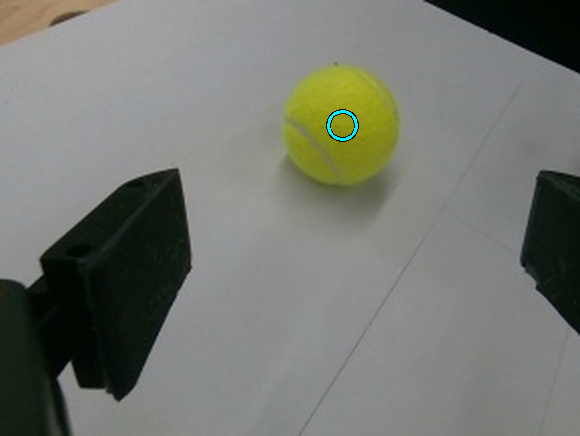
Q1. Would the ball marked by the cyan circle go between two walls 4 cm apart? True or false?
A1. False.

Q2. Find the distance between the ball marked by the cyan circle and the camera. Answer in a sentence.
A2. It's roughly 21.9 cm from the lens.

